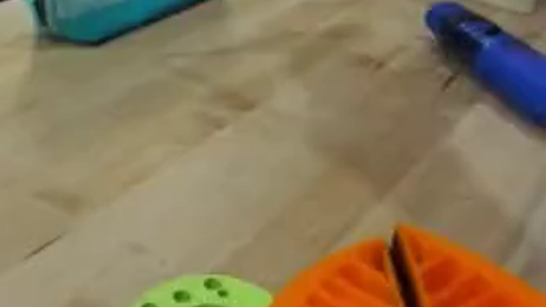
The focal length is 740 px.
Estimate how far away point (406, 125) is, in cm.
56.1
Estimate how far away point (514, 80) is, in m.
0.574
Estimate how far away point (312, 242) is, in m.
0.445
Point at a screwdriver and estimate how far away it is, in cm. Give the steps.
Position in the image: (534, 84)
Opposite edges: (493, 92), (525, 44)
Size in pixels = √((525 − 493)² + (92 − 44)²) = 58 px
Physical size ≈ 4.4 cm
Depth = focal length × physical size / size in pixels = 740 × 4.4 / 58 = 56.1 cm
